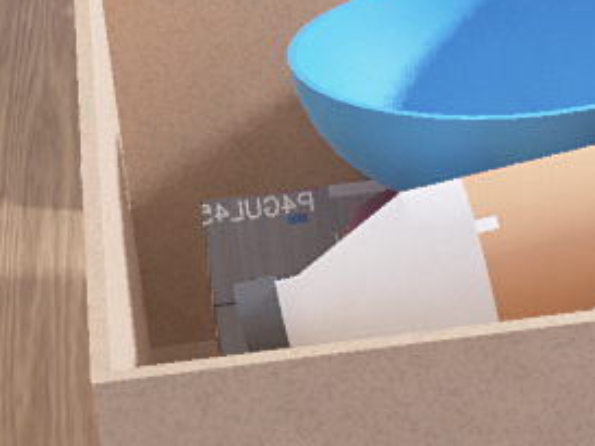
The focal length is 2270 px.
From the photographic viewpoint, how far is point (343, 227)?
33.64 inches

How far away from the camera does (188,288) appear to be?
0.94m

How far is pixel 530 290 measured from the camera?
68.2 centimetres

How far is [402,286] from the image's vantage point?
68.5 cm

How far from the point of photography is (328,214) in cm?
85.5

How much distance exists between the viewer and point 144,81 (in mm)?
896

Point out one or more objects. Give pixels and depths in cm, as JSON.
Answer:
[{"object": "bottle", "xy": [585, 233], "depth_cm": 68.1}, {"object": "bowl", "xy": [498, 70], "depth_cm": 85.7}]

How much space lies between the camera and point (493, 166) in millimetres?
736
